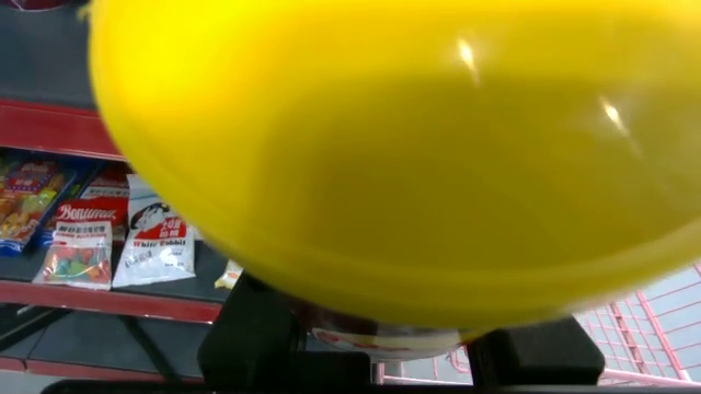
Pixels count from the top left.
From where the picture was taken, the spot at pixel (198, 311) is about 24.8 inches away.
The distance separating the spot at pixel (91, 293) and the spot at pixel (137, 216) is roughly 5.9 inches.
Between the spot at pixel (157, 279) and the spot at pixel (43, 285), the distance is 7.4 inches.
Measured from the camera, the closer of the spot at pixel (30, 375) and the spot at pixel (157, 279) is the spot at pixel (157, 279).
The spot at pixel (151, 245) lies at roughly 25.2 inches from the camera.
